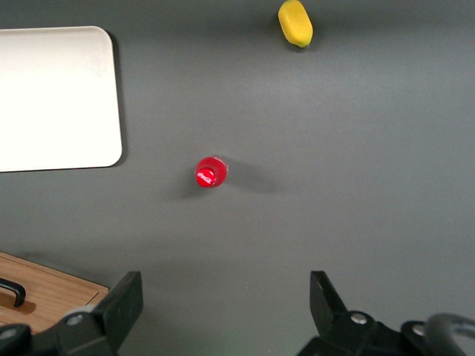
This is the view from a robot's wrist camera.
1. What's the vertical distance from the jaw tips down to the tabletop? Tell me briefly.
I'd estimate 428 millimeters.
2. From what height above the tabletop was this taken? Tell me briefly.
It's 576 millimeters up.
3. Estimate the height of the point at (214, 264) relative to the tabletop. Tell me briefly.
It's 0 millimeters up.
